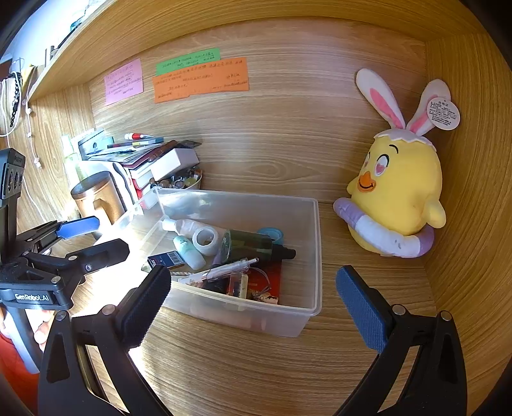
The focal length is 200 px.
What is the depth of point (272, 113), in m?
0.31
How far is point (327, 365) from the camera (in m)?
0.14
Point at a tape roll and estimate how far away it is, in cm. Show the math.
Pixel: (205, 239)
Endpoints: (201, 253), (211, 226)
Size in the image = √((211 − 201)² + (253 − 226)²) = 29 px
Real size ≈ 4.0 cm
Distance from the camera = focal length × real size / size in the image = 200 × 4.0 / 29 = 27.6 cm
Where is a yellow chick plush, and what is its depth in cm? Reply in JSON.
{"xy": [393, 208], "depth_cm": 18.6}
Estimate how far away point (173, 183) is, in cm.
34.7
